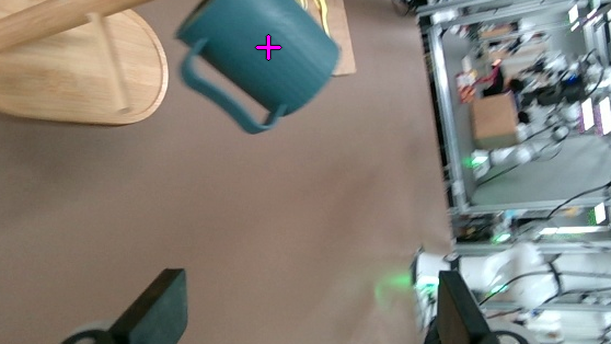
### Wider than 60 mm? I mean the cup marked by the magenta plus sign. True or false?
true

